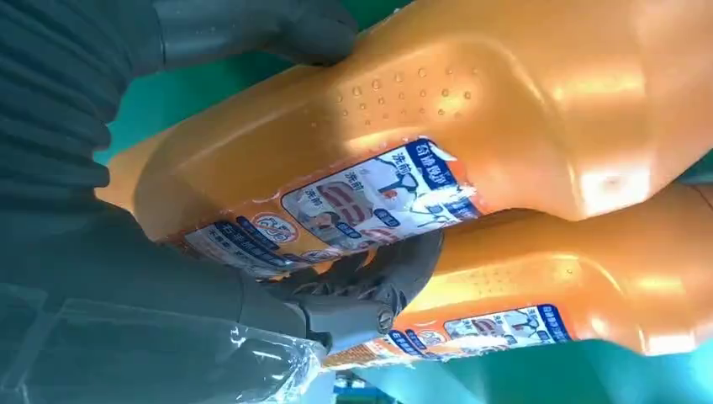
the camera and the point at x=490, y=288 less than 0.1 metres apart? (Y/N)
N
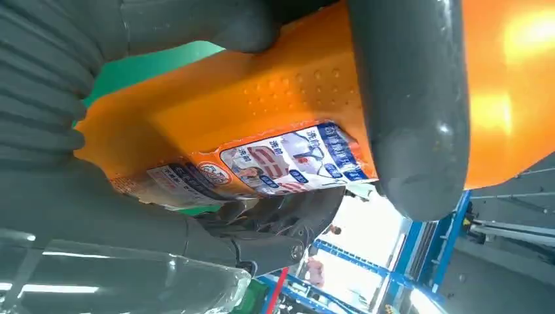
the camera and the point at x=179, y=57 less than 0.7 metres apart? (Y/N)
Y
